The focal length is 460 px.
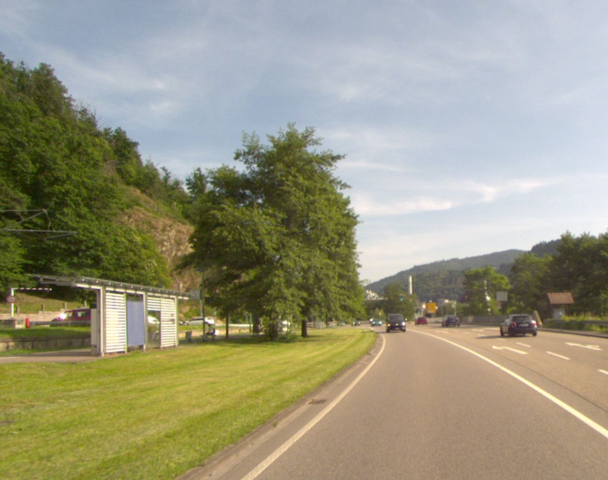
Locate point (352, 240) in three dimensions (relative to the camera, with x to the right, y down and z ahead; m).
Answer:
(3.68, -0.02, 34.09)

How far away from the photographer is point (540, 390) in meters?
8.41

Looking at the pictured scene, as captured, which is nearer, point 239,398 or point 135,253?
point 239,398

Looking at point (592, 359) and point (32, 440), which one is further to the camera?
point (592, 359)

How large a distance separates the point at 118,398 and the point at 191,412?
11.7 ft

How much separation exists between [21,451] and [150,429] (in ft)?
4.98

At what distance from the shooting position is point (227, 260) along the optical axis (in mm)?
32272

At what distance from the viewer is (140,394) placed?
12.2 metres

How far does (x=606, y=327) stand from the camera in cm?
2602

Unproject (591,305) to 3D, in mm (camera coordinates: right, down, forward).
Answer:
(29487, 6170, 41877)

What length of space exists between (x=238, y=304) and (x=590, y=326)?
22581 mm

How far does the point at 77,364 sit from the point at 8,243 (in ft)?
192

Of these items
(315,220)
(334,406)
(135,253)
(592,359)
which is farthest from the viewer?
(135,253)

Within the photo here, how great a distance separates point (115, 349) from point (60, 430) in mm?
12032

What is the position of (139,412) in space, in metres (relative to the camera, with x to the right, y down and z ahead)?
(-3.01, 3.36, 9.75)

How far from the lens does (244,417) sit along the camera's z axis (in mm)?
7974

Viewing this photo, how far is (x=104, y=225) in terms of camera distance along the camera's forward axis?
3268 inches

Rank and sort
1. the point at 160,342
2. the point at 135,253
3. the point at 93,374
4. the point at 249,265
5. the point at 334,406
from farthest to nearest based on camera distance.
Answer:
the point at 135,253
the point at 249,265
the point at 160,342
the point at 93,374
the point at 334,406

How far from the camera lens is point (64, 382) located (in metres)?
15.4

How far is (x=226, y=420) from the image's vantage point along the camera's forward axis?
7944 millimetres

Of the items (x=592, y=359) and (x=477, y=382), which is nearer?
(x=477, y=382)

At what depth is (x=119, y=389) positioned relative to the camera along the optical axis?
13848 mm

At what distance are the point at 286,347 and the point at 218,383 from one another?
1540cm
